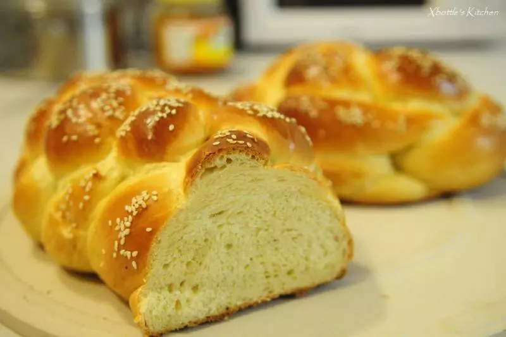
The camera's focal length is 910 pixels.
Estimate the camera's range to the spot at (x=55, y=243). about 18.4 in
distance camera the braided challah loaf located at (x=178, y=196) about 16.9 in
Please report the distance between the lens and the spot at (x=63, y=200). about 18.4 in
How far off is the spot at (x=243, y=194) from whoever took this picture? about 17.3 in
